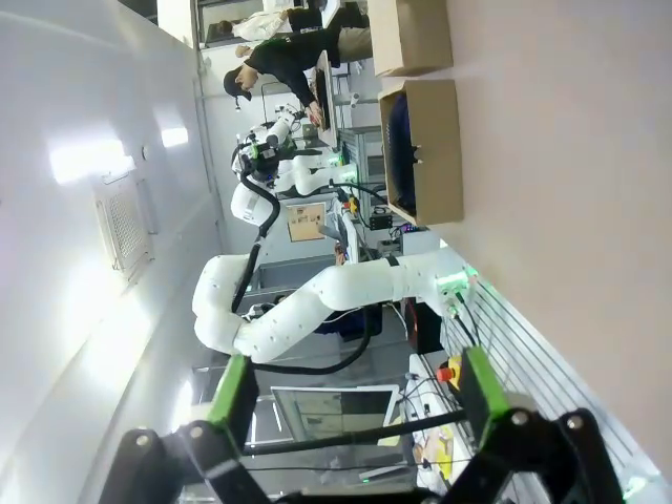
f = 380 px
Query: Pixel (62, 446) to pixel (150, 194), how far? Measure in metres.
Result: 2.41 metres.
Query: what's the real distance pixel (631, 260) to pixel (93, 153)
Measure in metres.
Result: 2.89 metres.
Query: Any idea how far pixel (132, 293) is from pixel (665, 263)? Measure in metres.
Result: 3.07 metres.
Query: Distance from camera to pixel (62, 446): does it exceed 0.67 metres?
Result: Yes.
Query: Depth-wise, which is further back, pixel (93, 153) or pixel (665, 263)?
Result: Pixel (93, 153).
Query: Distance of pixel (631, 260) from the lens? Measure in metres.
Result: 0.26 metres.
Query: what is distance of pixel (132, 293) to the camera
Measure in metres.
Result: 2.65 metres.
